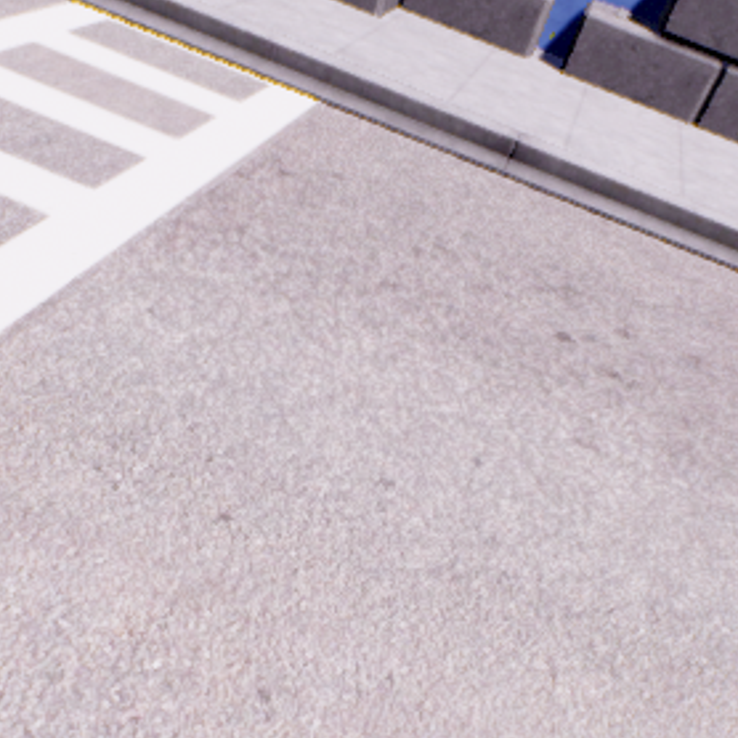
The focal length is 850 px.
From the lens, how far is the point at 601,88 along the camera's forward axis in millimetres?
12817

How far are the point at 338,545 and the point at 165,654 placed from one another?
3.60ft

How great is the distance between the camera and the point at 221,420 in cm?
464

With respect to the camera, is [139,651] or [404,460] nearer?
[139,651]

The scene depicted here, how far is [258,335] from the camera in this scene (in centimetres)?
545

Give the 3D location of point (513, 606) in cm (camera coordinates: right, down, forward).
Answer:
(72, 120, 411)

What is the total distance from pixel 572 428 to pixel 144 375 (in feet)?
9.09

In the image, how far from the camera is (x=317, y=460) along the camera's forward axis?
4600 millimetres

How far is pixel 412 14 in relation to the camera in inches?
513

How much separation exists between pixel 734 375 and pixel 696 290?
1518 mm

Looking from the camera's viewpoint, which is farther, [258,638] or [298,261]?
[298,261]

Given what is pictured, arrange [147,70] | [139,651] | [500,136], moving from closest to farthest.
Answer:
[139,651] < [147,70] < [500,136]

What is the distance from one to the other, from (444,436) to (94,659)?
261 centimetres

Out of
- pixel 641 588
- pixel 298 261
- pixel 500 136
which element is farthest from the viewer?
pixel 500 136

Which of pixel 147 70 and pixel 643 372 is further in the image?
pixel 147 70

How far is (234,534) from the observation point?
13.0 ft

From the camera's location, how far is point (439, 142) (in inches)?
372

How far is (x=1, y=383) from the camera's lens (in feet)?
14.3

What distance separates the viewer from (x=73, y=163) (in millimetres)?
6644

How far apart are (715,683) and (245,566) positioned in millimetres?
2404

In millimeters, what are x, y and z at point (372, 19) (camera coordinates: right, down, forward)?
(19, -4406, 12030)

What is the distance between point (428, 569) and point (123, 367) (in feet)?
6.70

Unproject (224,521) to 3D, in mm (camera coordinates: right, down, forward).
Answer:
(-702, 754, 4003)
